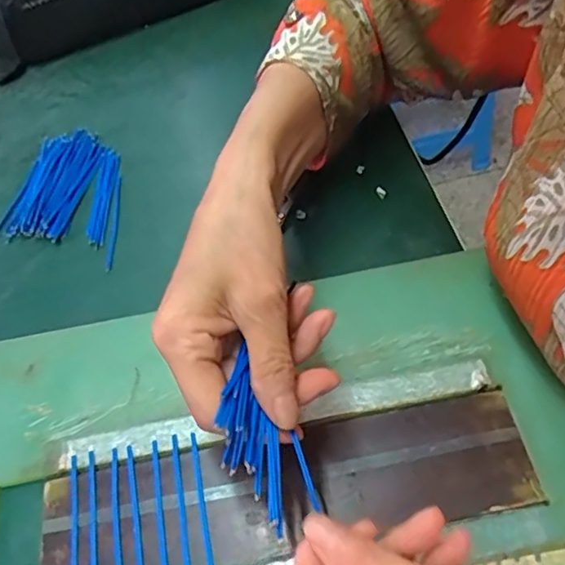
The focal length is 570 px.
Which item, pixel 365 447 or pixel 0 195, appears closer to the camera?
pixel 365 447

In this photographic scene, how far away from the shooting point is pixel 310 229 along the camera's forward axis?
16.70 inches

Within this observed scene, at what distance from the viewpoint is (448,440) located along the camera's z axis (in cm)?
31.2

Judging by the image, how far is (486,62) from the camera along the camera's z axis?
1.139 feet

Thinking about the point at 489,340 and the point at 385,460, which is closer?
the point at 385,460

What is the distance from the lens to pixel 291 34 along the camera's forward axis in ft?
1.165

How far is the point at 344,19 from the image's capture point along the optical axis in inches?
14.45

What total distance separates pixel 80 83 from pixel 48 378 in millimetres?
307

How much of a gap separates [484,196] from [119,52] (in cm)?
102.7

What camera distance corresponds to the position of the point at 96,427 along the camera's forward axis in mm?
339

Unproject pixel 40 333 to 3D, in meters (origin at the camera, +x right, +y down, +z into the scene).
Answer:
(-0.163, 0.035, 0.383)

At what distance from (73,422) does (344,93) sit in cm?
26.6

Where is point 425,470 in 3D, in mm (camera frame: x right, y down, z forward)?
(79, 103, 304)

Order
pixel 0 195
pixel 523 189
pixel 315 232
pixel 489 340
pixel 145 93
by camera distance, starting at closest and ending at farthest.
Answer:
1. pixel 523 189
2. pixel 489 340
3. pixel 315 232
4. pixel 0 195
5. pixel 145 93

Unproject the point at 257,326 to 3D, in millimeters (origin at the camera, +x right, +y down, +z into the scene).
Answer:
(-11, 20, 251)

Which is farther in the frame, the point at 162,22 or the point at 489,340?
the point at 162,22

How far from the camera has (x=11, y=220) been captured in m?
0.444

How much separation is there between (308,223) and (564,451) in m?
0.228

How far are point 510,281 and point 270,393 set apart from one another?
0.486ft

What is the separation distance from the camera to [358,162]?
445 mm

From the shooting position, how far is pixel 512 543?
27.9 centimetres

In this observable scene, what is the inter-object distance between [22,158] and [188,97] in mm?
157

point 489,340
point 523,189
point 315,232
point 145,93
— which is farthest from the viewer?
point 145,93
